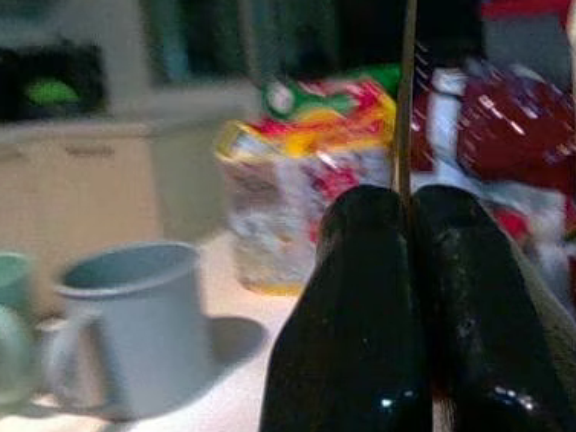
<question>Point (355, 167) nearer to the lens than point (533, 116)?
A: Yes B: No</question>
<answer>B</answer>
<question>camera to point (210, 419) distance pls
A: 0.084 m B: 0.343 m C: 0.169 m</question>
<answer>B</answer>
<question>Point (520, 200): less than 0.2 m from camera?
A: No B: Yes</question>
<answer>A</answer>
